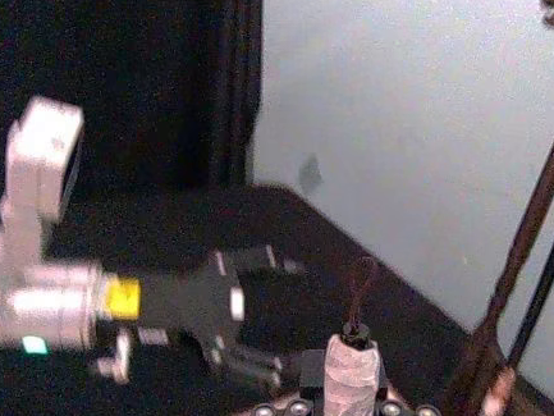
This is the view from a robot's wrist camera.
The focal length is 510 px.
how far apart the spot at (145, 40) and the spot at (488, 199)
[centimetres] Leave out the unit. 61.2
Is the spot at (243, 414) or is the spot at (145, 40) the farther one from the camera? spot at (145, 40)
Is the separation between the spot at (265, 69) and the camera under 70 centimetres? No.
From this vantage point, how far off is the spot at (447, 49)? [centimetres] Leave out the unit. 54.6
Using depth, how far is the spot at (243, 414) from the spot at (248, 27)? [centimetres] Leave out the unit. 66.3
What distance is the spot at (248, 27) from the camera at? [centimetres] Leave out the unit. 88.2
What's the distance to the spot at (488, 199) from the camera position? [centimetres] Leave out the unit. 52.8
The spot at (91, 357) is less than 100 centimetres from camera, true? Yes.
